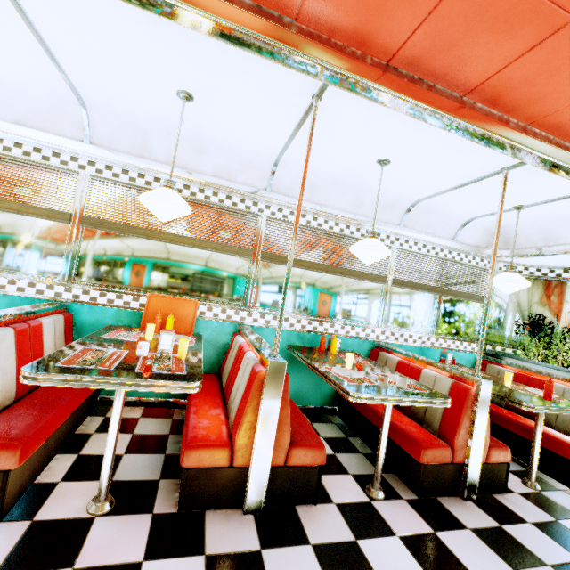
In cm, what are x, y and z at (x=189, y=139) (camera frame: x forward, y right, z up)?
(314, -105, 160)

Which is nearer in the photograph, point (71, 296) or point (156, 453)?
point (156, 453)

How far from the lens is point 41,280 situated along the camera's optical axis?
3002mm

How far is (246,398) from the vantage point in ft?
6.80

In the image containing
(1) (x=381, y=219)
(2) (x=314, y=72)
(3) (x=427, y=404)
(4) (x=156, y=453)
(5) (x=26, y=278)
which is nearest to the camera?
(2) (x=314, y=72)

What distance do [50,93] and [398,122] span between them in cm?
324

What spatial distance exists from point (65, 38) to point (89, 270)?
2.05 meters

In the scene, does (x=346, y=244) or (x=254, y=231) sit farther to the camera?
(x=346, y=244)

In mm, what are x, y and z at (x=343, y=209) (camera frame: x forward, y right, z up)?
(3883, 795, 1025)

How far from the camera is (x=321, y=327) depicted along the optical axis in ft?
12.9

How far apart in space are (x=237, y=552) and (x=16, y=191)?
3817 mm

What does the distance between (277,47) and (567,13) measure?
59.9 inches

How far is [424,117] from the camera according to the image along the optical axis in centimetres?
209

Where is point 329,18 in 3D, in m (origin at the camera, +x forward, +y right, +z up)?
(1.68, 0.27, 1.58)

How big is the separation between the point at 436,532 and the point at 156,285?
3.46m

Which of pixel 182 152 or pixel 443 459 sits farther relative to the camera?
pixel 182 152

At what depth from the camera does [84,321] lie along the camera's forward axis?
10.3 ft

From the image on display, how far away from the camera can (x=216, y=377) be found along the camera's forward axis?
11.1ft

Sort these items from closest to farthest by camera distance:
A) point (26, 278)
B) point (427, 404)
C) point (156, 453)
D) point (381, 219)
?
1. point (427, 404)
2. point (156, 453)
3. point (26, 278)
4. point (381, 219)

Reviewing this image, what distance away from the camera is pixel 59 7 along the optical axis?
1785 mm

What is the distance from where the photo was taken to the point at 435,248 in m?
4.44

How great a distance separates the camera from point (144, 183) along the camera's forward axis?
3275 millimetres

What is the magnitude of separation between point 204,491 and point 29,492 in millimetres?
1135
